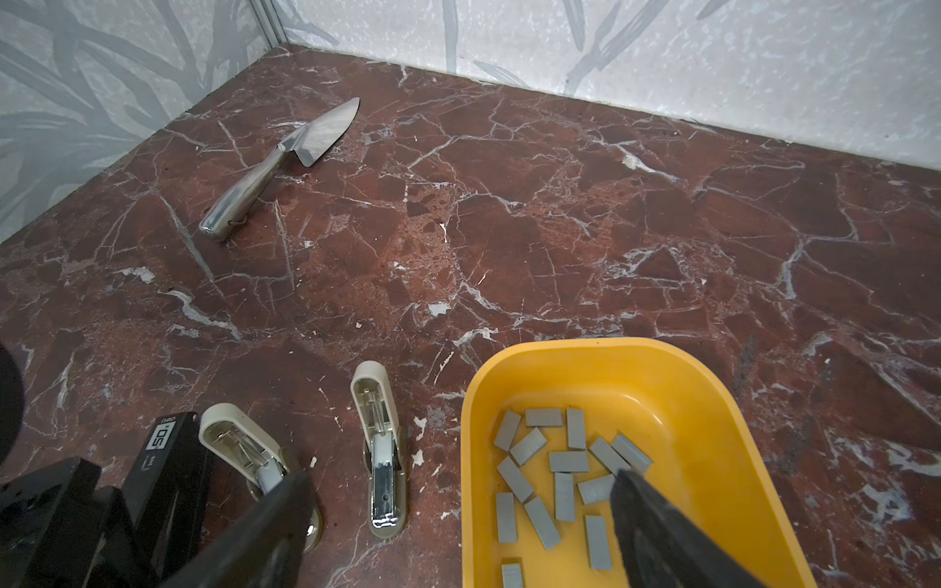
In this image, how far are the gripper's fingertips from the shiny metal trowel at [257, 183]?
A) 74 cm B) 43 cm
B)
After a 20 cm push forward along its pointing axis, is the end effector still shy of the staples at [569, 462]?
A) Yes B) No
B)
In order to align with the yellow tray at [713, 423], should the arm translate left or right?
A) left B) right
B)
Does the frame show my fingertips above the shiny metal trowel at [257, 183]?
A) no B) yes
A)
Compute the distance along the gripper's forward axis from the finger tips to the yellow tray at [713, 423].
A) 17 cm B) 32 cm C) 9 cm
C)
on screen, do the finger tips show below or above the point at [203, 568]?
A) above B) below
A)
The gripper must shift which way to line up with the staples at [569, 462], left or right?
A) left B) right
B)
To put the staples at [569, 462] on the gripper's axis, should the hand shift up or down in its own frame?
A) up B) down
B)
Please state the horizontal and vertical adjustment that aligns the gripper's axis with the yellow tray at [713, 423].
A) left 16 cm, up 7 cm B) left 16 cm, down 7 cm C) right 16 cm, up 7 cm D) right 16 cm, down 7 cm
D)
